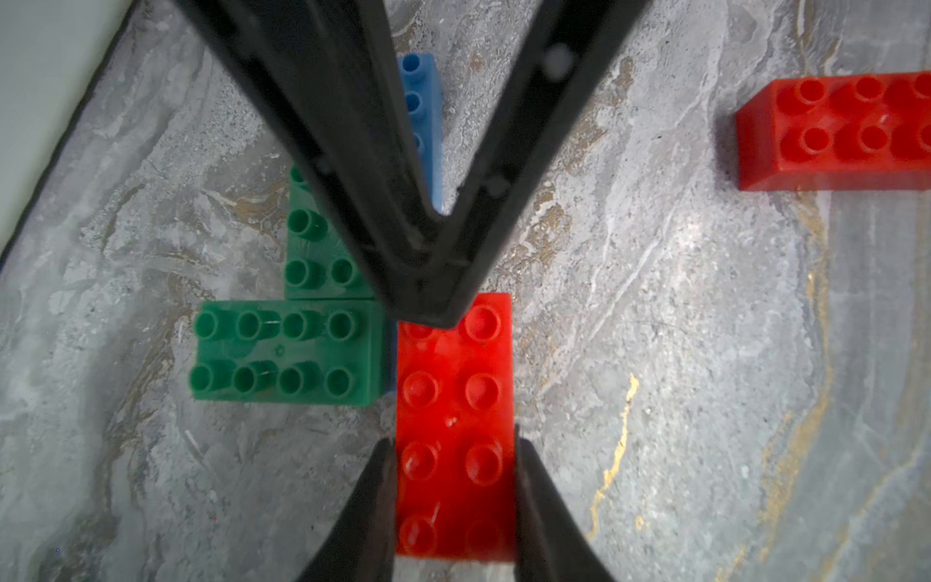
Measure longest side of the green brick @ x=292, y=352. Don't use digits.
Seven centimetres.

